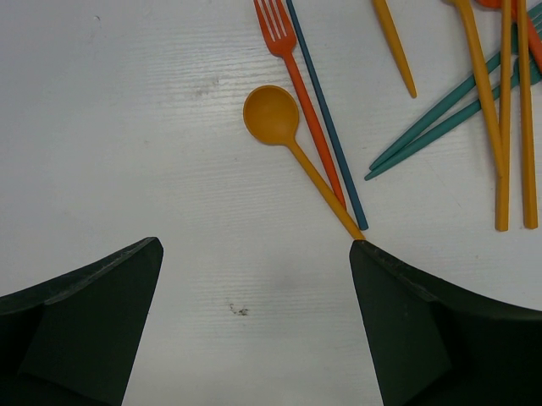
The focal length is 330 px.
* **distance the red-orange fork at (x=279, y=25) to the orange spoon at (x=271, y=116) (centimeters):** 7
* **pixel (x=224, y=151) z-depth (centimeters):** 27
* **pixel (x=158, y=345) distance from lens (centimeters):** 30
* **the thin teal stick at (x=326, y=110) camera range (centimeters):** 25
